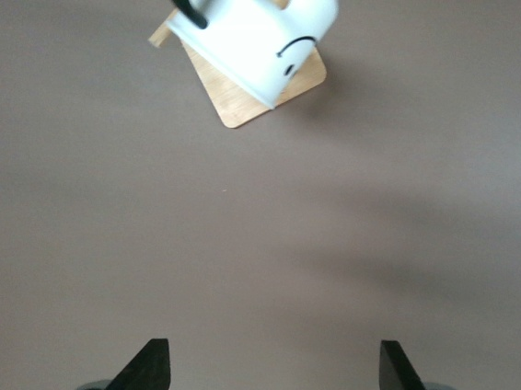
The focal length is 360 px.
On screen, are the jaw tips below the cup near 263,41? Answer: yes
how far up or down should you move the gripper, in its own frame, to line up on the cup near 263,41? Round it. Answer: up 7 inches
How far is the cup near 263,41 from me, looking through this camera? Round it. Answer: roughly 9 inches
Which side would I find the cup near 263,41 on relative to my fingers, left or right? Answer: left
